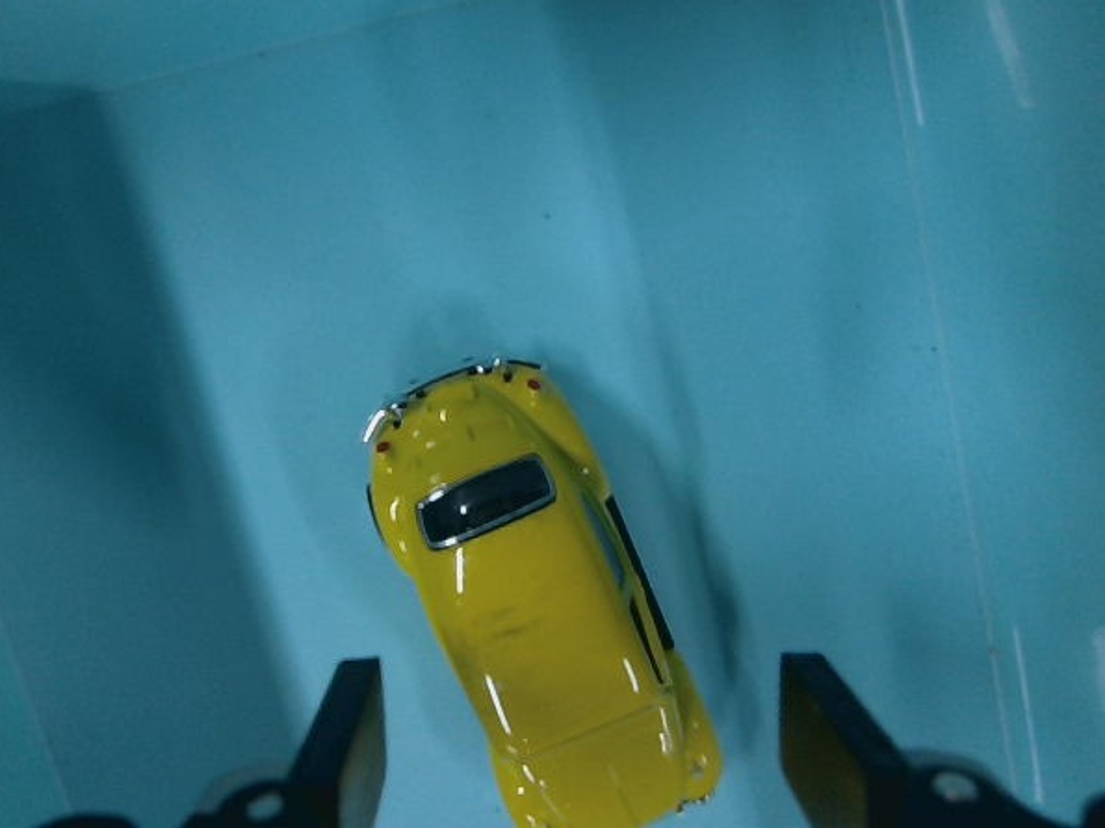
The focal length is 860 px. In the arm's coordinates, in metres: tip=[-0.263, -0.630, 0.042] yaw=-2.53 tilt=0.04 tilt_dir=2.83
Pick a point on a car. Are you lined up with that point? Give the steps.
Car: pixel (496, 511)
Where the gripper would land: (578, 692)
Offset right in the image ≈ -0.015 m
Offset up in the image ≈ 0.035 m
Image right, in the arm's axes = (cos(yaw), sin(yaw)) = (cos(-2.53), sin(-2.53)) = (-0.819, -0.574)
Image up, in the arm's axes = (-sin(yaw), cos(yaw)) = (0.574, -0.819)
Move = offset right × image right + offset up × image up = -0.015 × (-0.819, -0.574) + 0.035 × (0.574, -0.819) = (0.032, -0.020) m
Goal = tip + move = (-0.263, -0.630) + (0.032, -0.020) = (-0.231, -0.650) m
Distance to move = √(0.032² + (-0.020)²) = 0.038 m
Lined up (within 0.02 m)? 0.038 ≥ 0.02, so no
